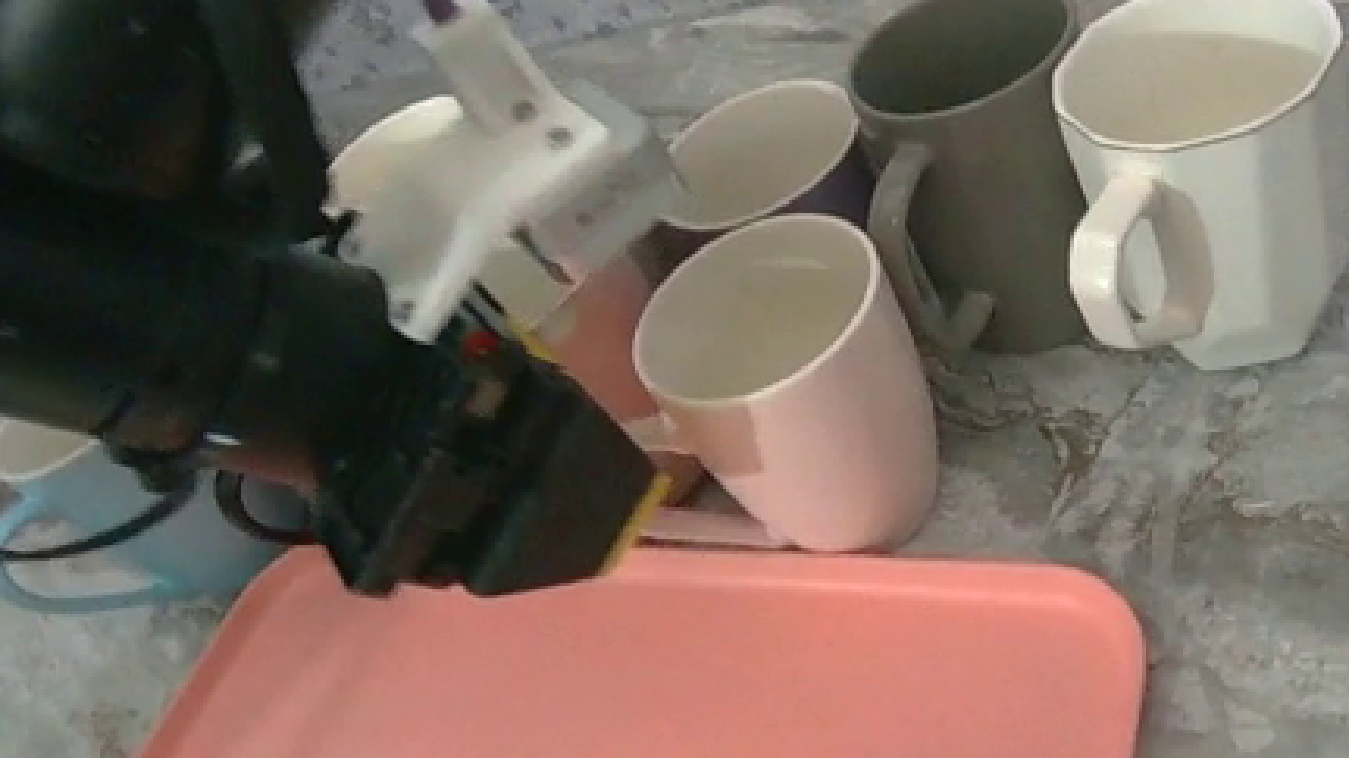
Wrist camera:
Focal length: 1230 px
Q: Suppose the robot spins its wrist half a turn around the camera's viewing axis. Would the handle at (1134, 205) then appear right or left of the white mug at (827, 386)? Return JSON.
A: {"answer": "left"}
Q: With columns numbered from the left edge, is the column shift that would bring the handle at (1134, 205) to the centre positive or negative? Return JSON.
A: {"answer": "negative"}
